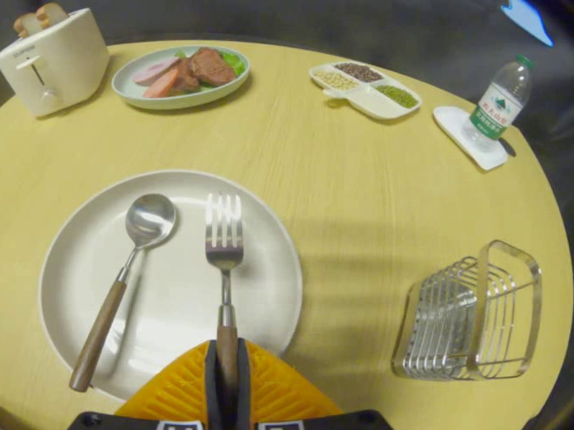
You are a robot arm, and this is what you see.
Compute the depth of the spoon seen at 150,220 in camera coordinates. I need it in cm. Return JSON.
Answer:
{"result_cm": 22.6}
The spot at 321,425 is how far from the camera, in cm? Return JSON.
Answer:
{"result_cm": 6.0}
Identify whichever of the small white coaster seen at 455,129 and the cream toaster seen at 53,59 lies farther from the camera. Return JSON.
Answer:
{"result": "small white coaster"}
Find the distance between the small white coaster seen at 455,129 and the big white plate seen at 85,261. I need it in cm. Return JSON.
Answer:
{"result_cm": 55.7}
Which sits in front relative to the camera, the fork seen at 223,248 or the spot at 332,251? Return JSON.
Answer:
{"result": "fork seen at 223,248"}
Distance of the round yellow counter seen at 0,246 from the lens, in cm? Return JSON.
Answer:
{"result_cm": 19.9}
